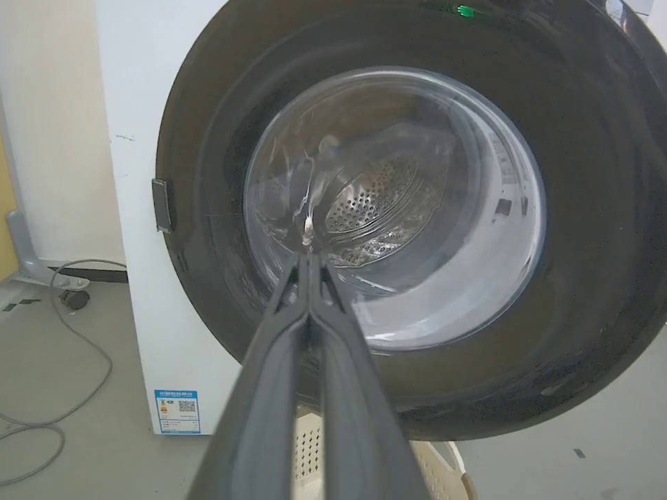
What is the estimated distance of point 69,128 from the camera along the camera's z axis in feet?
2.70

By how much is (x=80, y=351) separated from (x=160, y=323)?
0.47 m

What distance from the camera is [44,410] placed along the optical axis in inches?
24.86

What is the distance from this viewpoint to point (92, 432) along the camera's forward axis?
1.987 ft

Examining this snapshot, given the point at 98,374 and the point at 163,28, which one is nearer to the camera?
the point at 163,28

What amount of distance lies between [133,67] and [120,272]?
843mm

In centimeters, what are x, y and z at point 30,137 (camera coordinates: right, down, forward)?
(-79.0, -29.5, 81.9)

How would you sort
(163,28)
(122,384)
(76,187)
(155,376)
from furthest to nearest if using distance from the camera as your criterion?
(76,187) > (122,384) > (155,376) > (163,28)

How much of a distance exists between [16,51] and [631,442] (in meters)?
1.66

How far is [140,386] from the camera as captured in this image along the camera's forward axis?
0.71 m

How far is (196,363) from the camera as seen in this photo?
1.721 feet

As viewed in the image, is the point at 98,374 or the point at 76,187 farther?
the point at 76,187

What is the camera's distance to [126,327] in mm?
863

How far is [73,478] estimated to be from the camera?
0.53 m

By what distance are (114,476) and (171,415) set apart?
0.447ft

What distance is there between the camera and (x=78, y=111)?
807mm

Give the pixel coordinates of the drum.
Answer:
(375, 201)

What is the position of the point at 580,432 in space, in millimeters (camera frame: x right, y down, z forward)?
(534, 397, 745)
